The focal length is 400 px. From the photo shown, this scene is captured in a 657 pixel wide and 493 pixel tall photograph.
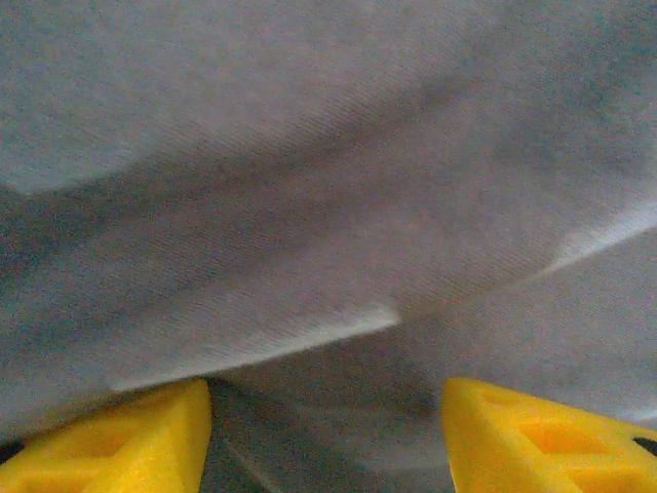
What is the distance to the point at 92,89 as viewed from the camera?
77mm

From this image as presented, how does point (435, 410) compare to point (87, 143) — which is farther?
point (435, 410)

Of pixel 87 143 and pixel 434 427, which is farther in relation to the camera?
pixel 434 427

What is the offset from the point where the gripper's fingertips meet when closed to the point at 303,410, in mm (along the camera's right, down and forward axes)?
(-6, 5, 7)

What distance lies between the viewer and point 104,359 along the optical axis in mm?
77

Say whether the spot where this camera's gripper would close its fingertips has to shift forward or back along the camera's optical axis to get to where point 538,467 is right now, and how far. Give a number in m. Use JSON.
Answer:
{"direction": "back", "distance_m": 0.036}

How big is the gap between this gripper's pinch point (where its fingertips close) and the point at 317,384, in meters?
0.006

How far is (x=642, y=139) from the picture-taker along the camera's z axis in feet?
0.301

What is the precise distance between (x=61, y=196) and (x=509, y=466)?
0.094m

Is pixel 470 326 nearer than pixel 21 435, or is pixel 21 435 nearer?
pixel 21 435

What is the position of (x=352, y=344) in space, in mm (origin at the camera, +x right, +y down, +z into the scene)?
(7, 23, 97)

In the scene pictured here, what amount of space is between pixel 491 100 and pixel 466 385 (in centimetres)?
6.3

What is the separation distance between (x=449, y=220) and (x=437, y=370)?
4.0 centimetres

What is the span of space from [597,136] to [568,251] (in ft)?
0.091

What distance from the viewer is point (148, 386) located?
3.10 inches

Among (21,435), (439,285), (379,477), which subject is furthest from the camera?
(379,477)

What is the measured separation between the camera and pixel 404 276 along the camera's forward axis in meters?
0.087

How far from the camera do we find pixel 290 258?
3.41 inches

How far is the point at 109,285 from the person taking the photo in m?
0.082

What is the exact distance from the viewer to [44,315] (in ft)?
0.264

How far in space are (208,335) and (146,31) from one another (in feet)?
0.197

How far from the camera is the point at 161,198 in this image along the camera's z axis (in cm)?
8.3

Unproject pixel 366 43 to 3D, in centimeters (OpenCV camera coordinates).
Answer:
(0.9, -4.2, 8.3)

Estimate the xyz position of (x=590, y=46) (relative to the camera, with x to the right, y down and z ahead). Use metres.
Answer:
(0.061, -0.046, 0.091)

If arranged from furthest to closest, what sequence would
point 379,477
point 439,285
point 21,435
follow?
point 379,477 > point 439,285 > point 21,435

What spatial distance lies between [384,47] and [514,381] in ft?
0.298

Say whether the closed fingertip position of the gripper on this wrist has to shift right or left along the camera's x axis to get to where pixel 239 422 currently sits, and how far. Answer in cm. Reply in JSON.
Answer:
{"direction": "left", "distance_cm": 2.1}
